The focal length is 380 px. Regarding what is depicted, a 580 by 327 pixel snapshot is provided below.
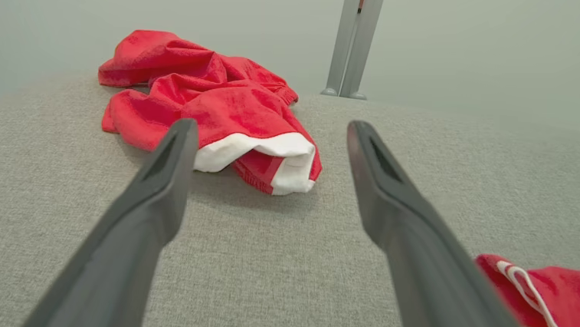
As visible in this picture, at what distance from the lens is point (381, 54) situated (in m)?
0.807

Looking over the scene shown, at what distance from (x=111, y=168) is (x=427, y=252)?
29.8 centimetres

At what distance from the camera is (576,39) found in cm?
80.4

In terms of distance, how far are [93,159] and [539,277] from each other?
342 millimetres

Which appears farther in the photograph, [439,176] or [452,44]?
[452,44]

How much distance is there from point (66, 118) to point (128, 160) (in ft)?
0.354

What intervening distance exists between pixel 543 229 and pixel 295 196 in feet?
0.683

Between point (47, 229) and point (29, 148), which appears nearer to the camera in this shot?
point (47, 229)

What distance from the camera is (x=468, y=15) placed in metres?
0.765

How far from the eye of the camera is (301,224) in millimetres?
294

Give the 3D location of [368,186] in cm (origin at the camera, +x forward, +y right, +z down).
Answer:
(9.0, 1.8, 0.5)

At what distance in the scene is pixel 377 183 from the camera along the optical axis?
0.286 feet

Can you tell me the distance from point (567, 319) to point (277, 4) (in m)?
0.676

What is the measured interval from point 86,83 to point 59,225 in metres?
0.246

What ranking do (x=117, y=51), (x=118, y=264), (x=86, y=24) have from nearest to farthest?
(x=118, y=264)
(x=117, y=51)
(x=86, y=24)

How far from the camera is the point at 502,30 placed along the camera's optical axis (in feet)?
2.579

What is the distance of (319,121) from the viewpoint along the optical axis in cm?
42.8

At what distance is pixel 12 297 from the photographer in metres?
0.219

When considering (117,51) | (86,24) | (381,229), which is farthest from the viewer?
(86,24)

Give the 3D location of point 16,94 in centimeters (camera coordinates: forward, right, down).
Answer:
(41.0, -32.4, -8.0)

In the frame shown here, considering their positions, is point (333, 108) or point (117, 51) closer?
point (117, 51)

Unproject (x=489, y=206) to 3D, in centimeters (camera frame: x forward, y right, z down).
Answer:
(34.6, 17.3, 3.6)

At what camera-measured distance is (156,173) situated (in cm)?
8.7
